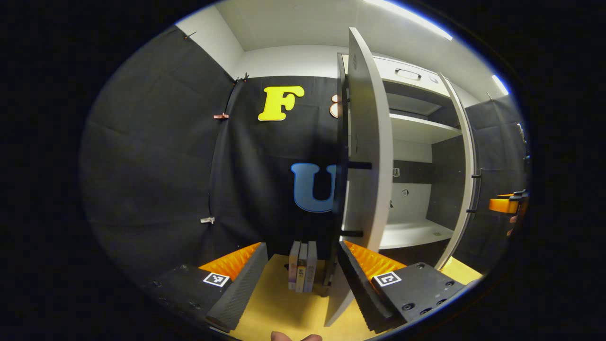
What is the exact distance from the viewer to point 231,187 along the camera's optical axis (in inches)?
33.25

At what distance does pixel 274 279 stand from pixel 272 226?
37.2cm

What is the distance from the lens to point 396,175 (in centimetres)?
61.6

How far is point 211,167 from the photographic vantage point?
2.581 ft

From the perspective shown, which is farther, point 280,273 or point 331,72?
point 331,72

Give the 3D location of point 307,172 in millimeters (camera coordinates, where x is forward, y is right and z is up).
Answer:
(874, 34, 3)

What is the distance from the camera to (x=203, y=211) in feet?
2.355

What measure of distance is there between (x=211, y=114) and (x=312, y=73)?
2.685ft

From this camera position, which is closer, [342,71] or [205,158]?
[342,71]

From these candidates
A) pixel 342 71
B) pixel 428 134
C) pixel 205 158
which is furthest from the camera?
pixel 205 158

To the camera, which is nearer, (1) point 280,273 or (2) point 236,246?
(1) point 280,273

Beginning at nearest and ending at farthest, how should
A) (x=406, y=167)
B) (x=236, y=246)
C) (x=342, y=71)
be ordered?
(x=342, y=71)
(x=406, y=167)
(x=236, y=246)

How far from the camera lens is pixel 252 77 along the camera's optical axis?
3.028 feet

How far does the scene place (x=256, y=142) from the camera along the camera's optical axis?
0.874 metres

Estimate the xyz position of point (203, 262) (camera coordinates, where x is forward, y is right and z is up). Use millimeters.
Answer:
(630, -612, -629)

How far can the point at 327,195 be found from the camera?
2.824 feet

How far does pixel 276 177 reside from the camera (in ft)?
2.863

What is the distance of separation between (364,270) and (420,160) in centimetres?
77.1

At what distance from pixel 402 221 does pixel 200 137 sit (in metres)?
1.159

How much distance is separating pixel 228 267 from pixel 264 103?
103.6cm

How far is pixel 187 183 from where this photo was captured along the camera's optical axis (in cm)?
61.2

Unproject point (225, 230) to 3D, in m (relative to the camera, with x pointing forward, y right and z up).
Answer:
(0.821, -0.495, -0.422)

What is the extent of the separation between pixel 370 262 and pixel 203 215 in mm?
910
